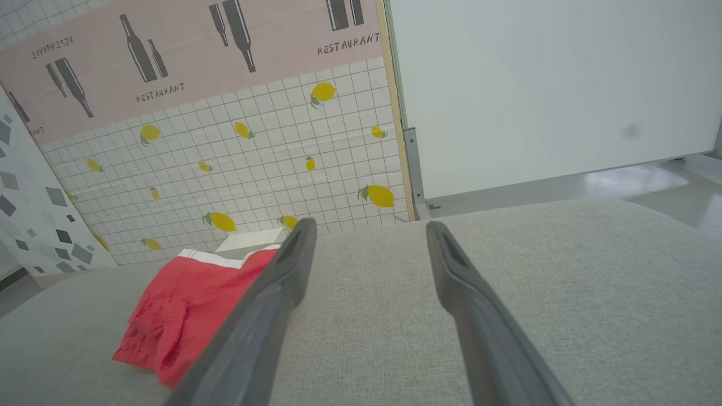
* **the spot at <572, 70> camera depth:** 885 millimeters
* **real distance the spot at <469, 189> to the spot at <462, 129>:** 238 millimeters
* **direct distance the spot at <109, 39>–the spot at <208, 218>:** 612 millimeters
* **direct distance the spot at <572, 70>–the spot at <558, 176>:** 372 millimeters
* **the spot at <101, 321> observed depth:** 344 millimeters
